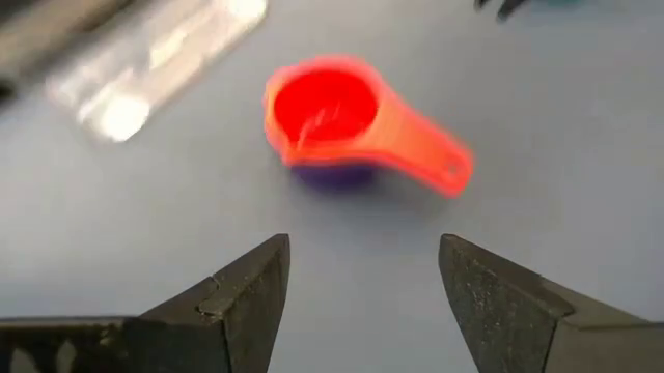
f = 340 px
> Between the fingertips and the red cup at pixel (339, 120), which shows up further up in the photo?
In the photo, the red cup at pixel (339, 120) appears further up.
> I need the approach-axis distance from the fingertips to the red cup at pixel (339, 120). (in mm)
141 mm ahead.
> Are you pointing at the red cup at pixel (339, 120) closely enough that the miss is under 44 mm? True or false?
true
